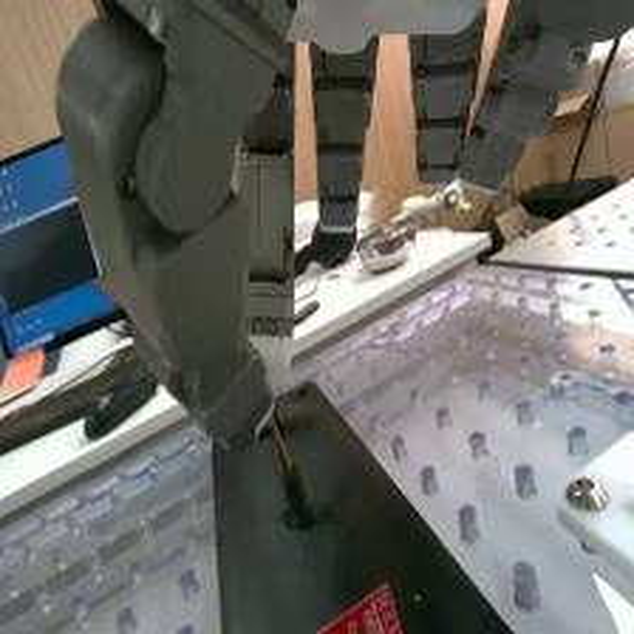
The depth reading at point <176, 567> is 17 cm.
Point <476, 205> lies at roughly 302 cm from the camera.
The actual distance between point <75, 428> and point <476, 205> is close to 299 cm.
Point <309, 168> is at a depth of 248 cm.
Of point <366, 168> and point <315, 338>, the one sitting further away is point <366, 168>.
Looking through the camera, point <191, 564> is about 16 cm away.
